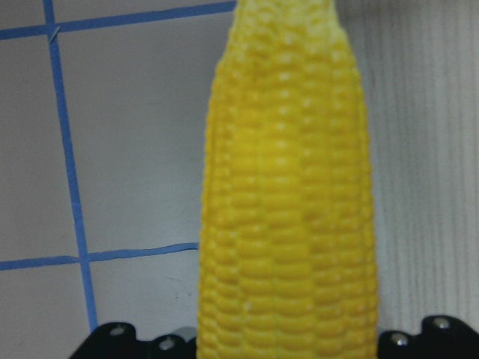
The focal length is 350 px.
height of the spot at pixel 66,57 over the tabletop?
~0.000 metres.

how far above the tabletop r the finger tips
~0.213 metres.

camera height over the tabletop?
~0.367 metres.

